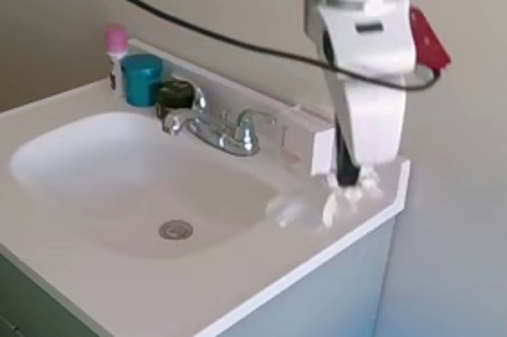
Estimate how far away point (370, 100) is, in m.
0.558
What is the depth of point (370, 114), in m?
0.563
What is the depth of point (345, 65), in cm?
54.4
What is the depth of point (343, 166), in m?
0.704
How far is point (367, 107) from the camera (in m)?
0.560
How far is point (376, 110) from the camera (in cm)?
56.2
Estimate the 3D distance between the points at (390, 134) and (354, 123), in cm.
3.3
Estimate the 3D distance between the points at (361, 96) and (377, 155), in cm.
5.6
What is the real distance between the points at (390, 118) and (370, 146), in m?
0.029
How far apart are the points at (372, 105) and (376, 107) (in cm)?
0.3
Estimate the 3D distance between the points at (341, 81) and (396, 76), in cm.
4.3
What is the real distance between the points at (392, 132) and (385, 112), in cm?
2.0
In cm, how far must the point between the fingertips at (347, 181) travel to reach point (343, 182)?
1.0
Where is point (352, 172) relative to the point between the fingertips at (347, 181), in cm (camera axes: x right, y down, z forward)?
0.3, -0.8, -2.0
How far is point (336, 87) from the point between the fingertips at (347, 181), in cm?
12.8
